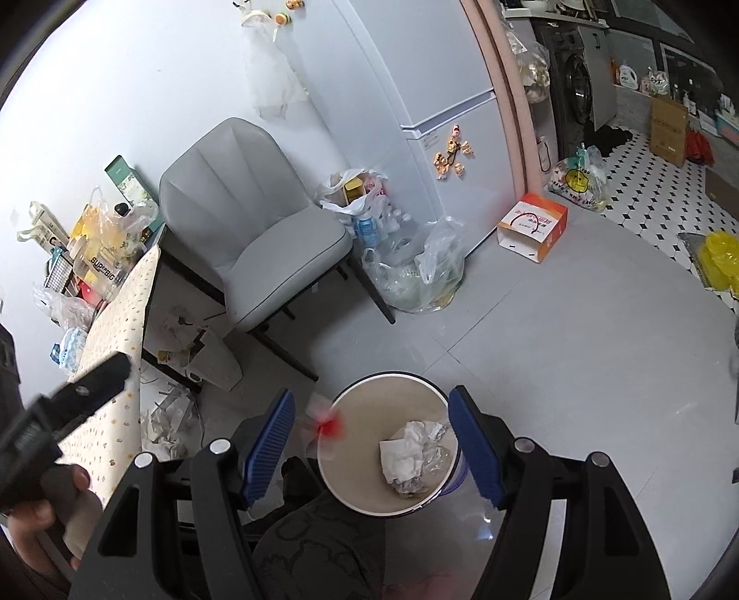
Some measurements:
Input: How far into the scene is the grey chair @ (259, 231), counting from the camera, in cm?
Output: I'd say 99.0 centimetres.
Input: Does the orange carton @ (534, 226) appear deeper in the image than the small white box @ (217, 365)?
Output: No
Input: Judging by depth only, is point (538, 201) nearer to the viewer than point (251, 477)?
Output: No
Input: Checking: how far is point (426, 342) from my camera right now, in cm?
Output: 96.0 centimetres from the camera.
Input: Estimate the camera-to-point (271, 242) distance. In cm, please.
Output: 90.6 centimetres or so.
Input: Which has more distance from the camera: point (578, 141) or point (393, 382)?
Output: Probably point (578, 141).
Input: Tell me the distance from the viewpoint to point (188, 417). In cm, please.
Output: That's 123.3 centimetres.
